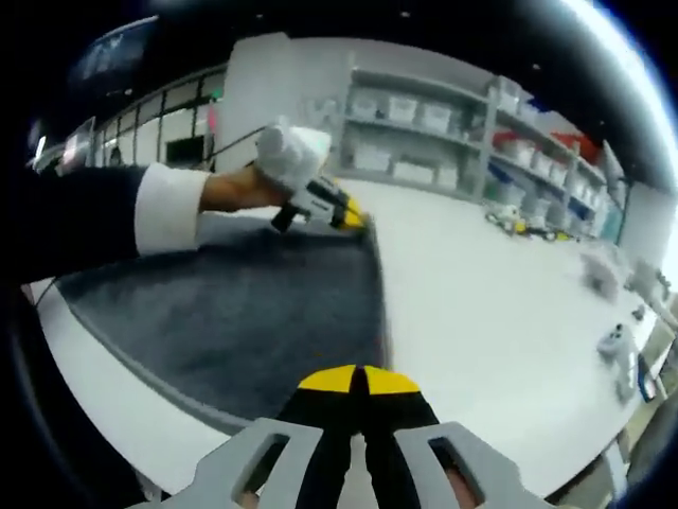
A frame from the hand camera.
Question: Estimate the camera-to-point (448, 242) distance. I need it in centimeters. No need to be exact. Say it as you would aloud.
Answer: Forty-two centimetres

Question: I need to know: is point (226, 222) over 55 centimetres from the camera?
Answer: Nope

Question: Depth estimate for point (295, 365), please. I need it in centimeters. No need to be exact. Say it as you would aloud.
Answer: Fourteen centimetres

